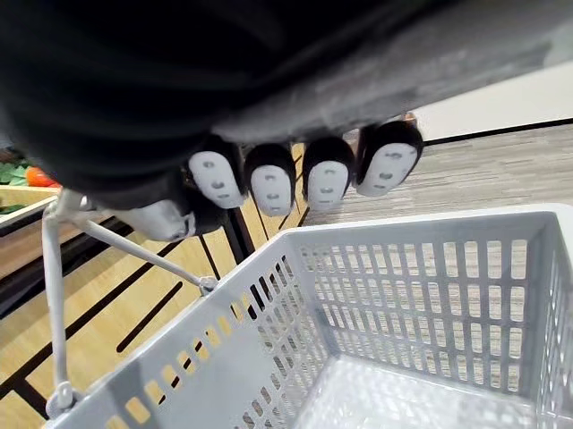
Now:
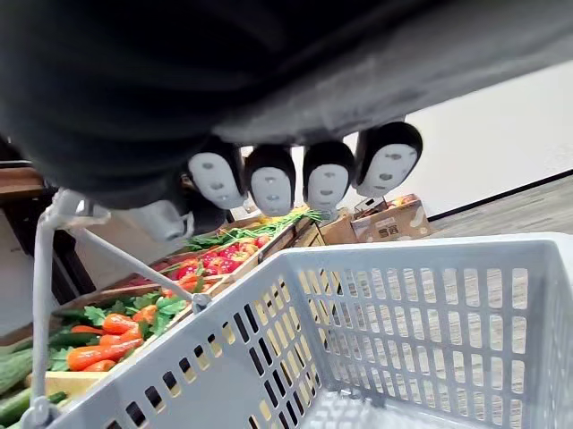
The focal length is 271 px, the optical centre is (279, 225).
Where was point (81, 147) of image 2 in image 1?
on the gripper
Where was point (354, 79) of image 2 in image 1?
on the gripper
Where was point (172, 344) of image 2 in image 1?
moved
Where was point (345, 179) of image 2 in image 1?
on the gripper
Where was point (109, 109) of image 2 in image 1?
on the gripper
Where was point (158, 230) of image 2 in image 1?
on the gripper
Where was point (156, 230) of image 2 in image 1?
on the gripper
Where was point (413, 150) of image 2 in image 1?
on the gripper
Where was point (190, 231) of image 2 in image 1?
on the gripper
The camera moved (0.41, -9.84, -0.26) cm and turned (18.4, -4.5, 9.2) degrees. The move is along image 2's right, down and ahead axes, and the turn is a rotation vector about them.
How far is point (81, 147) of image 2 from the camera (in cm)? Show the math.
Same point in image 1: it moves with the camera, so can't triangulate
Estimated depth ≈ 6.0 cm
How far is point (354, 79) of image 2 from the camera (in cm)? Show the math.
Same point in image 1: it moves with the camera, so can't triangulate
Estimated depth ≈ 5.4 cm
